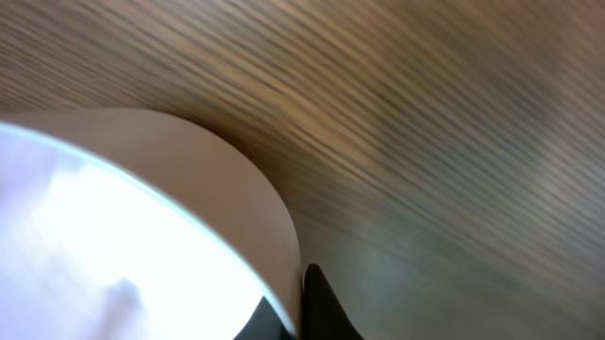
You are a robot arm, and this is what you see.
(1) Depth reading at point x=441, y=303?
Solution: 5.4 inches
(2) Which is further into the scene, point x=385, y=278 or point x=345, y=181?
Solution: point x=385, y=278
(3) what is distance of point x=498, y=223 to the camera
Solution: 4.5 inches
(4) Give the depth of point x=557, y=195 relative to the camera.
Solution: 4.3 inches
